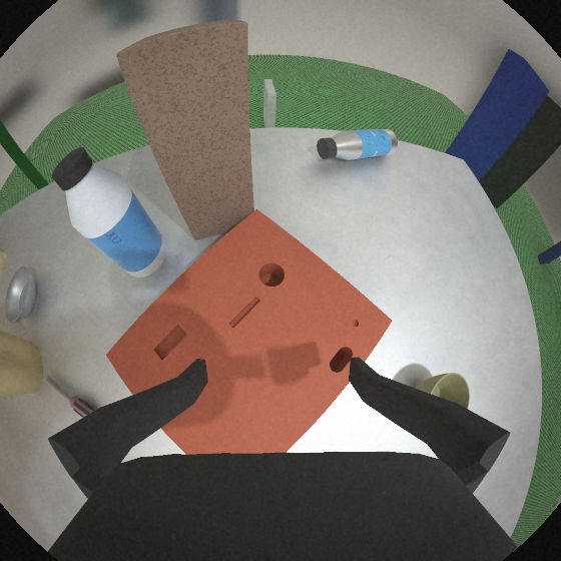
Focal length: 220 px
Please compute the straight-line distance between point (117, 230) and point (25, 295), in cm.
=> 26.5
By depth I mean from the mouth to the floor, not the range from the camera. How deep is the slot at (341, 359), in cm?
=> 2.1
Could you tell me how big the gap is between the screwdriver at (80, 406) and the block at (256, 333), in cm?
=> 6.9
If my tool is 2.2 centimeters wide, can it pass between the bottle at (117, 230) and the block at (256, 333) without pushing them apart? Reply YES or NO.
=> YES
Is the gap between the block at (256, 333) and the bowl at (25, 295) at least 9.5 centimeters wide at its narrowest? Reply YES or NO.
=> YES
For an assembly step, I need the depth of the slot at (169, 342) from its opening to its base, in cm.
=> 0.7
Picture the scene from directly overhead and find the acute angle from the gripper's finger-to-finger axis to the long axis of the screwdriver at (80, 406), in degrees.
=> 14
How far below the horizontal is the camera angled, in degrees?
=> 69
